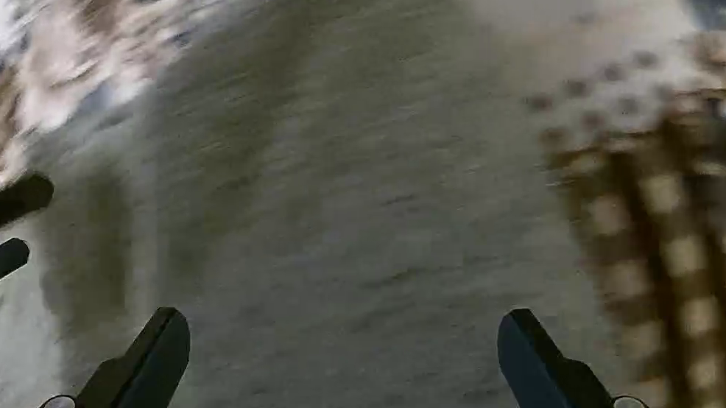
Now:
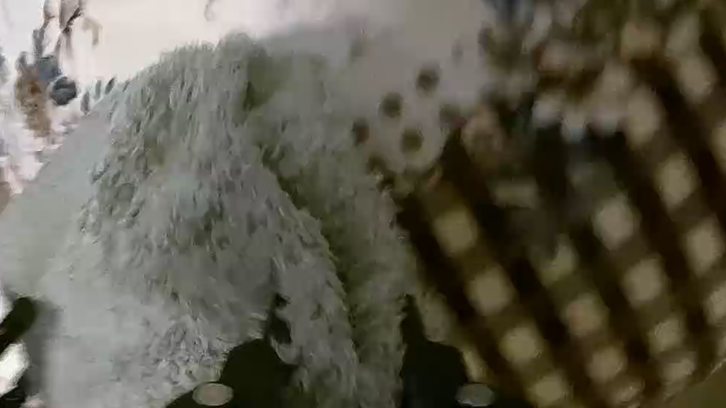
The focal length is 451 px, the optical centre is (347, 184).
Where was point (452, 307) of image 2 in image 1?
[640, 274]
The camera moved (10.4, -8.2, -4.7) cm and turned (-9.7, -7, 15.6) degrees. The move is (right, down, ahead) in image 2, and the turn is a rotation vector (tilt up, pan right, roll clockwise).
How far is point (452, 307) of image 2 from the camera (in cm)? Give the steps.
In image 1: (640, 274)
Lens distortion: too large to triangulate
Depth ≈ 19.8 cm
